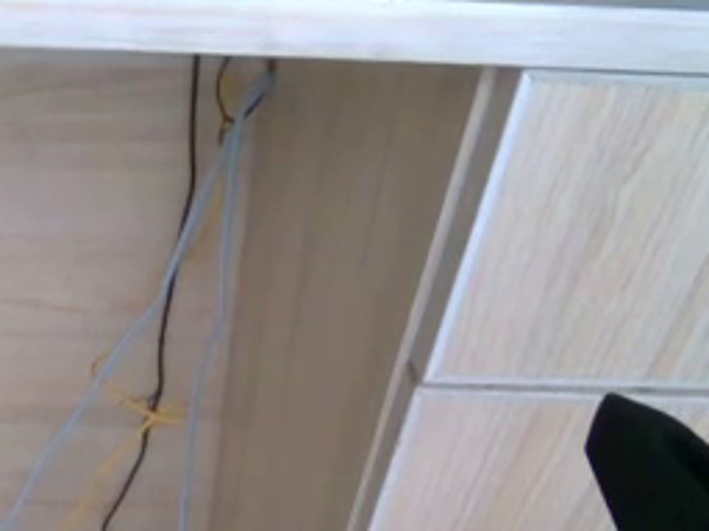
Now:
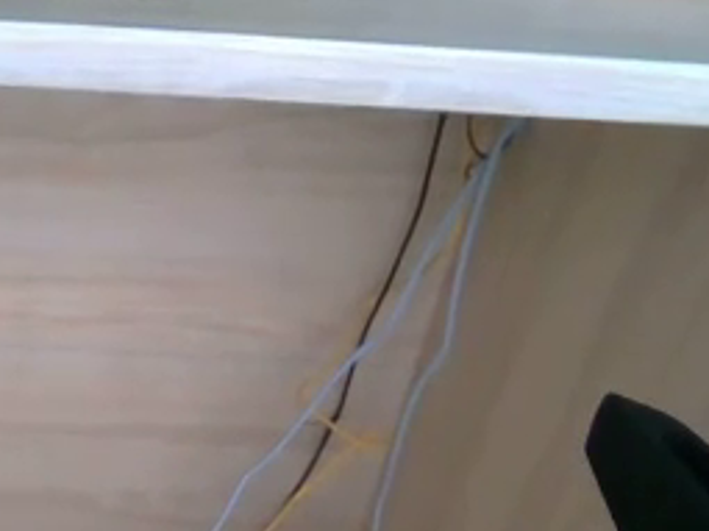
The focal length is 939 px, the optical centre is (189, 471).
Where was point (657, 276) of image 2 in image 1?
[321, 232]
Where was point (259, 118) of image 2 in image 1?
[16, 88]
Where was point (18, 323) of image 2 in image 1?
out of view
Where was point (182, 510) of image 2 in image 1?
[24, 489]
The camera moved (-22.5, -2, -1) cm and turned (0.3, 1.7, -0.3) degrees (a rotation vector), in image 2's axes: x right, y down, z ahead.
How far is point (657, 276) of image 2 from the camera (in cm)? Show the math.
Same point in image 1: (321, 232)
Lens distortion: small
Without the rotation = (321, 232) rotated by (-0.3, -1.7, 0.3) degrees = (294, 239)
Parallax in x = 294 - 657 = -363 px
Pixels from centre = 294 - 189 = 105 px
Depth = (focal length × move right - pixels from centre × move ahead) / parallax = (939 × (-22.5) - 105 × (-1)) / (-363) = (-21127.5 - (-105)) / (-363) = -21022.5 / (-363) = 57.9 cm
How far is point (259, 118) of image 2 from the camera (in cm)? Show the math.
Same point in image 1: (16, 88)
Lens distortion: small
Without the rotation = (16, 88) rotated by (-0.3, -1.7, 0.3) degrees = (-11, 91)
Parallax in x = -11 - 259 = -270 px
Pixels from centre = -11 - 189 = -200 px
Depth = (focal length × move right - pixels from centre × move ahead) / parallax = (939 × (-22.5) - (-200) × (-1)) / (-270) = (-21127.5 - 200) / (-270) = -21327.5 / (-270) = 79.0 cm
